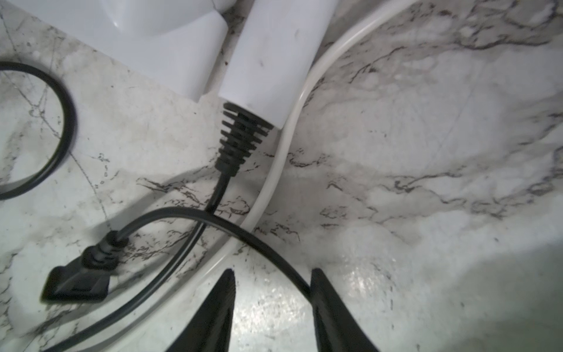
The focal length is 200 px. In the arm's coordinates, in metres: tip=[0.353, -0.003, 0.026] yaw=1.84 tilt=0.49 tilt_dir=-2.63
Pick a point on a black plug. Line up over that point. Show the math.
Black plug: at (77, 282)
Where the gripper would land: (278, 270)
Offset right in the image: about -0.105 m
Offset up in the image: about -0.005 m
Image right, in the arm's axes = (cos(yaw), sin(yaw)) = (cos(1.84), sin(1.84)) = (-0.266, 0.964)
Image up, in the arm's axes = (-sin(yaw), cos(yaw)) = (-0.964, -0.266)
Move = offset right * image right + offset up * image up = -0.105 * (-0.266, 0.964) + (-0.005) * (-0.964, -0.266) = (0.033, -0.100) m
Goal = tip + move = (0.353, -0.003) + (0.033, -0.100) = (0.386, -0.103) m
Distance to move = sqrt(0.033^2 + (-0.100)^2) = 0.105 m
Lined up already (within 0.02 m)? 0.105 >= 0.02, so no
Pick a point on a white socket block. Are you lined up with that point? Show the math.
White socket block: at (282, 34)
Where the gripper would land: (278, 270)
Offset right in the image: about 0.004 m
Offset up in the image: about 0.097 m
Image right, in the arm's axes = (cos(yaw), sin(yaw)) = (cos(1.84), sin(1.84)) = (-0.266, 0.964)
Image up, in the arm's axes = (-sin(yaw), cos(yaw)) = (-0.964, -0.266)
Move = offset right * image right + offset up * image up = 0.004 * (-0.266, 0.964) + 0.097 * (-0.964, -0.266) = (-0.095, -0.022) m
Goal = tip + move = (0.353, -0.003) + (-0.095, -0.022) = (0.258, -0.025) m
Distance to move = sqrt((-0.095)^2 + (-0.022)^2) = 0.098 m
Lined up (within 0.02 m)? 0.098 >= 0.02, so no
